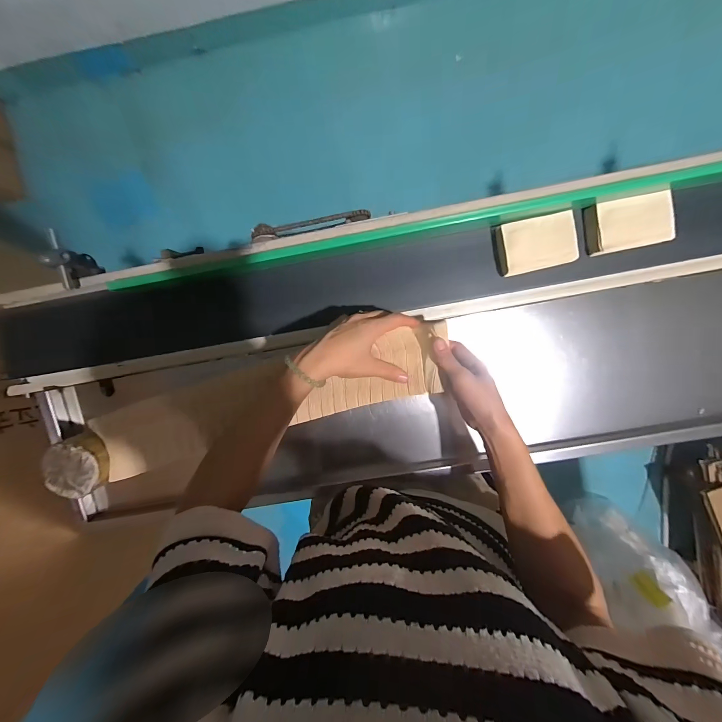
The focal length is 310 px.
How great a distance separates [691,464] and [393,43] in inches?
83.38

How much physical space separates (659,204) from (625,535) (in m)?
1.269

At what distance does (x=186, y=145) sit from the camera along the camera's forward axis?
1.415 m

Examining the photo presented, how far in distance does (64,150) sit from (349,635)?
173.8 centimetres

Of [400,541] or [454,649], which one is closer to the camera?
[454,649]

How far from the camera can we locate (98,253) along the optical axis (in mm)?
1236

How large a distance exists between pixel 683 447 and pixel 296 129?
231.5 cm

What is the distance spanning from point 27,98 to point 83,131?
152mm

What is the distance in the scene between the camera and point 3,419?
0.495m

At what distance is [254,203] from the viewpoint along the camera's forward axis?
162.7cm

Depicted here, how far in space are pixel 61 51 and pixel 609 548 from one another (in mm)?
2745

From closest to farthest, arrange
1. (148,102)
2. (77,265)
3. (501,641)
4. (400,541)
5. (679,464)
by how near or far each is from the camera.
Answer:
(501,641) < (400,541) < (77,265) < (679,464) < (148,102)

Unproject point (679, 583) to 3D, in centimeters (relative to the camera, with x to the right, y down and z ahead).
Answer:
(105.7, 74.1, 102.3)

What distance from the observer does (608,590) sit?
1.136m

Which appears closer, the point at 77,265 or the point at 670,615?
the point at 77,265

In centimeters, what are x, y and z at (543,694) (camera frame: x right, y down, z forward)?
(11.2, 20.4, 18.8)

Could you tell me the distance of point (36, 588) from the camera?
44.5cm

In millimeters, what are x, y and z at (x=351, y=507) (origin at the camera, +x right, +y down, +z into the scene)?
(-14, 213, 447)

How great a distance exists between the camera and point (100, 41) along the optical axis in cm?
117.2

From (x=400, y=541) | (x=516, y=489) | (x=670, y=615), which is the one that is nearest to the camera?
(x=400, y=541)

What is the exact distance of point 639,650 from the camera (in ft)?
0.805

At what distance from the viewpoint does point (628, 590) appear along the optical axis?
1079 mm
